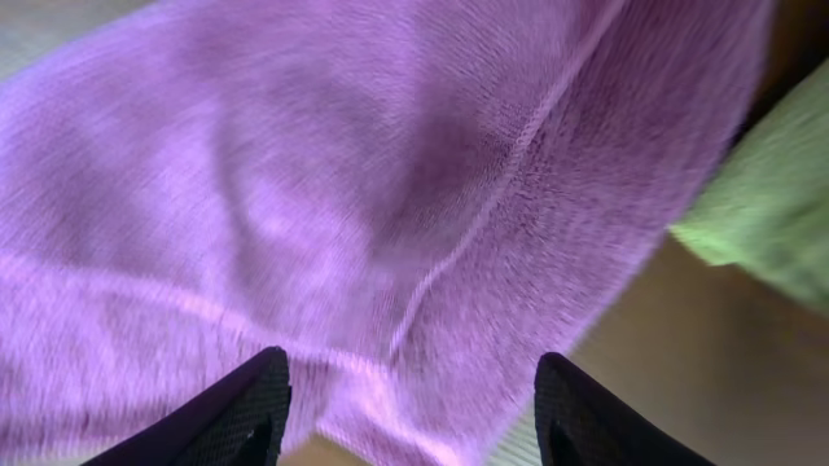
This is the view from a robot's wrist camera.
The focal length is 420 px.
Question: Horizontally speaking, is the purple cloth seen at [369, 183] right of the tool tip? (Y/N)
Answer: N

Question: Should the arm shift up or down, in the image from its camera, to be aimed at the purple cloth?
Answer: Up

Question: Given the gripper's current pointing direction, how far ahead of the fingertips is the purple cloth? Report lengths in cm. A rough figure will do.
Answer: ~8cm

